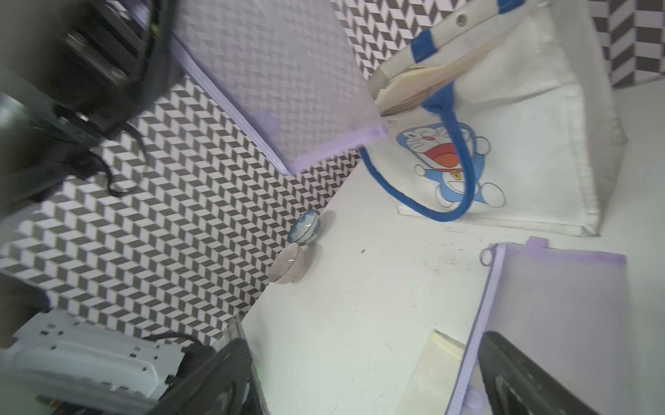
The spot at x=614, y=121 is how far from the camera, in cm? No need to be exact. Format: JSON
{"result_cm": 28}
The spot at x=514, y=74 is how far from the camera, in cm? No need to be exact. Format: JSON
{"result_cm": 19}
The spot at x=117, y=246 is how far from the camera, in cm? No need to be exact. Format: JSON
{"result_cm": 52}
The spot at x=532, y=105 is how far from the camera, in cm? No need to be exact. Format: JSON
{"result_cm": 21}
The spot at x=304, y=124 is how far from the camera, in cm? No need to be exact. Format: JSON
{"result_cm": 21}
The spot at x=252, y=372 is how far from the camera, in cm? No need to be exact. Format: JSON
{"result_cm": 48}
